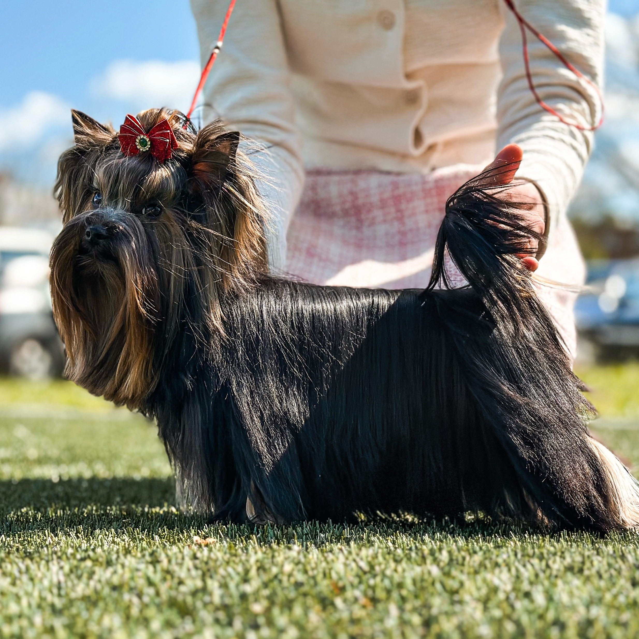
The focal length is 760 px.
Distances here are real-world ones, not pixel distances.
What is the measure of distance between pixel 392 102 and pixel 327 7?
40cm

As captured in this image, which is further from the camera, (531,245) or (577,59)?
(577,59)

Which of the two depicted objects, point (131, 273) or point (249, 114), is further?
point (249, 114)

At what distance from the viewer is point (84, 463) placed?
324 centimetres

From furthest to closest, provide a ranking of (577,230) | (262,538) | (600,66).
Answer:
(577,230) → (600,66) → (262,538)

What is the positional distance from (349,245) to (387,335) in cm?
84

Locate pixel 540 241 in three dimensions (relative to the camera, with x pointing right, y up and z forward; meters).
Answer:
(0.54, 0.19, 1.85)

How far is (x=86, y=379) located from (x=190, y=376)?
300 mm

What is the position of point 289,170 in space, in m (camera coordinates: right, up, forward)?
(-0.09, 0.46, 2.36)

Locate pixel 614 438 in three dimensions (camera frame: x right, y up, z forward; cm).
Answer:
(157, -63, 404)

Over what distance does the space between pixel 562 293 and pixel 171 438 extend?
1246mm

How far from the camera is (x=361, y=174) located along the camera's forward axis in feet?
8.81

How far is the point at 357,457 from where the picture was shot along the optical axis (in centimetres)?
180

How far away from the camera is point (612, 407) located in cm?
704

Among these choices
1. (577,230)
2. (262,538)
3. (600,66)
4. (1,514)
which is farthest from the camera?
(577,230)

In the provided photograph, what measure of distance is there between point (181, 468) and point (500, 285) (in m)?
0.87

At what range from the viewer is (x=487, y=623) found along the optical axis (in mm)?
1019

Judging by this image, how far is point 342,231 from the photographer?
2.66 meters

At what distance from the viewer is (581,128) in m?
2.19

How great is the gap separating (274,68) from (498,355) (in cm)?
132

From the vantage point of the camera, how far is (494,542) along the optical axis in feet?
4.96

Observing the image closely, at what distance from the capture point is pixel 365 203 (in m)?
2.66
